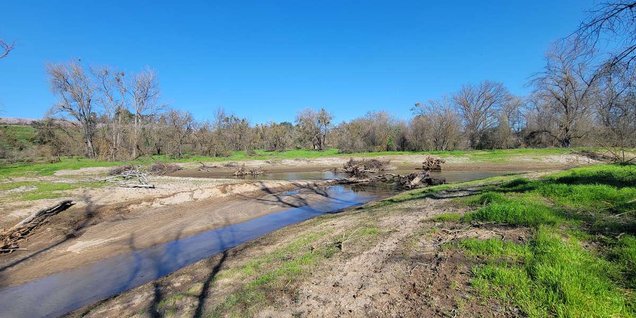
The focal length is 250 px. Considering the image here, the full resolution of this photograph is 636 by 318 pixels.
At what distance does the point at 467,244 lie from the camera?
394cm

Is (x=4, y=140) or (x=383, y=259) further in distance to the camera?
(x=4, y=140)

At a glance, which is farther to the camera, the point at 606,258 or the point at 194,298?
the point at 194,298

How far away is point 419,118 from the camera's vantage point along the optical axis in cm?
4172

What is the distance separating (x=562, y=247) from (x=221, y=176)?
83.6 feet

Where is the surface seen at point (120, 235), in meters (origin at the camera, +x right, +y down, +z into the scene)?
(-6.55, 2.54, 8.33)

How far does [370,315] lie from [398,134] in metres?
42.6

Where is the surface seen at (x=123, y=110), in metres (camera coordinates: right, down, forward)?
(-28.59, -7.14, 36.97)

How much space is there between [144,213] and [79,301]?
230 inches

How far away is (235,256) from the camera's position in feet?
19.9

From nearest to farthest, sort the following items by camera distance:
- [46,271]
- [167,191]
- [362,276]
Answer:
[362,276]
[46,271]
[167,191]

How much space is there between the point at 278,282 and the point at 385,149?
4064 cm

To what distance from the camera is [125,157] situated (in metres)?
32.8

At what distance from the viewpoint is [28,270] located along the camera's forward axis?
6.18m

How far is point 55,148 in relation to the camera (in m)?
31.5

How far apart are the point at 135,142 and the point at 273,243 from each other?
36.9 m

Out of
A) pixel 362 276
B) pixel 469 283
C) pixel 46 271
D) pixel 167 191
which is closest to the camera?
pixel 469 283

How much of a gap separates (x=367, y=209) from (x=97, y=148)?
137 ft

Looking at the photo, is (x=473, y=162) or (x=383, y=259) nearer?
(x=383, y=259)

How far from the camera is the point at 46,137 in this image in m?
31.4

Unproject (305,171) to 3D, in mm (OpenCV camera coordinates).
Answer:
(-1501, 1440, 29031)

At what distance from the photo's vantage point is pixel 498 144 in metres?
39.4

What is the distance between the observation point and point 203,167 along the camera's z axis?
28.9 meters
